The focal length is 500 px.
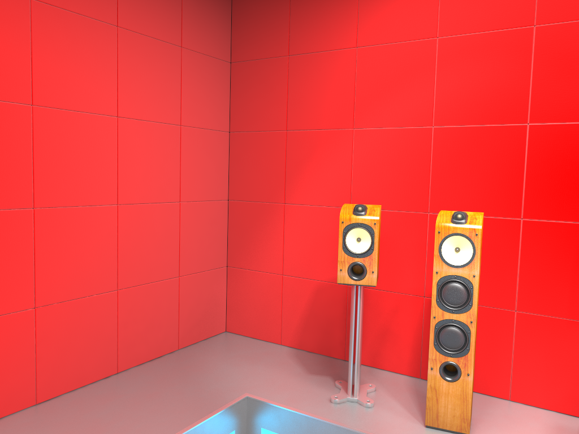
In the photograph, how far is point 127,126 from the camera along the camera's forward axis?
9.53 feet

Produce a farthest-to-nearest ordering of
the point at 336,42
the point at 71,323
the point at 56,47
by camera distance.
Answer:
the point at 336,42
the point at 71,323
the point at 56,47

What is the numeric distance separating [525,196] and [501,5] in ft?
3.34

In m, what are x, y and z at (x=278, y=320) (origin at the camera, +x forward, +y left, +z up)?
(3.54, 0.08, -0.73)

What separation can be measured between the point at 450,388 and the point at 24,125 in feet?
7.81

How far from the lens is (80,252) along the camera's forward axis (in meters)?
2.70

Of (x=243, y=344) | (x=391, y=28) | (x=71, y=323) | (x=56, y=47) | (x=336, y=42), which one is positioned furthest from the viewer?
(x=243, y=344)

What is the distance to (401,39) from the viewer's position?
9.70 feet

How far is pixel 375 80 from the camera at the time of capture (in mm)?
3056

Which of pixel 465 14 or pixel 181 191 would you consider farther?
pixel 181 191

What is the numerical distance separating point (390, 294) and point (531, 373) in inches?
34.0

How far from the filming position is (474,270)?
7.51ft

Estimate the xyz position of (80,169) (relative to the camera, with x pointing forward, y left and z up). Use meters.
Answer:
(2.66, 1.11, 0.25)

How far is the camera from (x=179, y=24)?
319cm

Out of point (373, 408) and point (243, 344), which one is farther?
point (243, 344)

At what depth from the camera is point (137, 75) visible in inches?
116

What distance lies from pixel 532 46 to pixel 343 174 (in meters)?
1.26

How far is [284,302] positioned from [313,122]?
1.25m

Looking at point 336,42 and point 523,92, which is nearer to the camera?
point 523,92

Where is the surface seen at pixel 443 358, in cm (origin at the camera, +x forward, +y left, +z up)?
(237, -73, -67)

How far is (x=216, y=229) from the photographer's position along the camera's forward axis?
364 centimetres

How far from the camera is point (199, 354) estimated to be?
331 centimetres

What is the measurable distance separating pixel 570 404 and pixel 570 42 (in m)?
1.84
